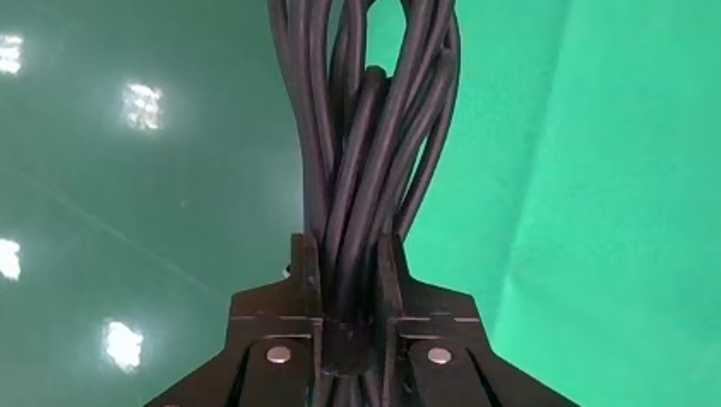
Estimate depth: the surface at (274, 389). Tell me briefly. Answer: The surface at (274, 389) is at a depth of 112 mm.
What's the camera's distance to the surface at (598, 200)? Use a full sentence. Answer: The range from the camera to the surface at (598, 200) is 336 mm.
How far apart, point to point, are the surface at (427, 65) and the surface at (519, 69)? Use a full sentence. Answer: Measured point to point, the surface at (427, 65) and the surface at (519, 69) are 201 mm apart.
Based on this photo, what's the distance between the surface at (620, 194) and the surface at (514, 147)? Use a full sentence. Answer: Measured point to point, the surface at (620, 194) and the surface at (514, 147) are 51 mm apart.
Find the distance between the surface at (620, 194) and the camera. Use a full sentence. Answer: From the viewpoint of this photo, the surface at (620, 194) is 330 mm away.
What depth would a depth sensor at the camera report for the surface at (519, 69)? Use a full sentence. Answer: The camera is separated from the surface at (519, 69) by 345 mm.
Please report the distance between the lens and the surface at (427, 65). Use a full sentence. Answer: By my estimate, the surface at (427, 65) is 156 mm from the camera.
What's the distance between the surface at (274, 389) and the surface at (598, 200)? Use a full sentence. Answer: Measured in 3D, the distance from the surface at (274, 389) to the surface at (598, 200) is 254 mm.
